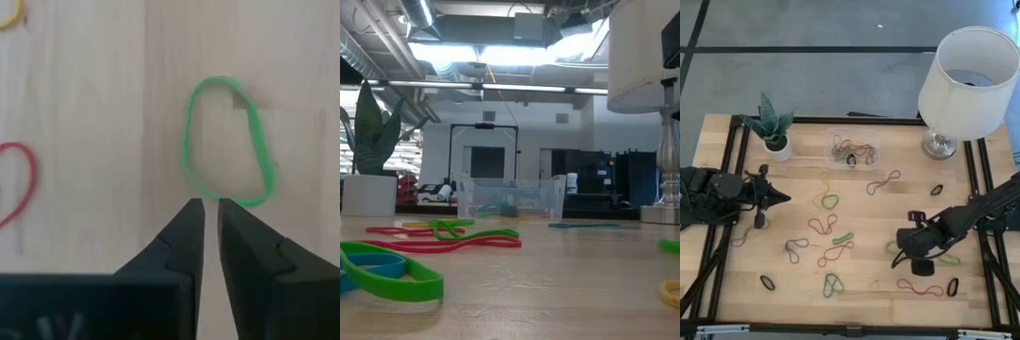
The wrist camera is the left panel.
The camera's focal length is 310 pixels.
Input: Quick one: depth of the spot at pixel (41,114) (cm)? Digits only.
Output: 17
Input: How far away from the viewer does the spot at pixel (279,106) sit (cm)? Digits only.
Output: 16
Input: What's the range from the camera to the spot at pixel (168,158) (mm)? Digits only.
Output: 161
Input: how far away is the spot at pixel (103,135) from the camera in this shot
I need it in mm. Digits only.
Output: 163
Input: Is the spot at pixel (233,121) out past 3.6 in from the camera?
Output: yes
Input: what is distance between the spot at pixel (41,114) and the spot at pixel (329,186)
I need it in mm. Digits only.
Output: 155
